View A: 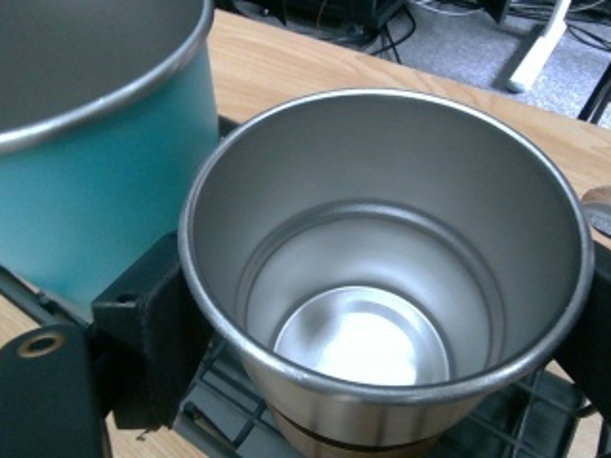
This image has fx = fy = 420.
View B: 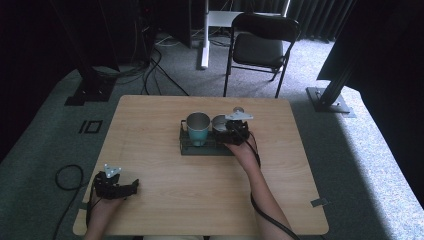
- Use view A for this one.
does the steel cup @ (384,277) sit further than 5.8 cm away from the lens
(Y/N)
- Y
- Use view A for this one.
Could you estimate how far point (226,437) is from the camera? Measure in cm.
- 16.5 cm
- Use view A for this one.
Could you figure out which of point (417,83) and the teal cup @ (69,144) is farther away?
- Point (417,83)
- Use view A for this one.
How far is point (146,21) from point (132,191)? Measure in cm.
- 6.5 cm
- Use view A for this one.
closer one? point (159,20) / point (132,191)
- Point (132,191)
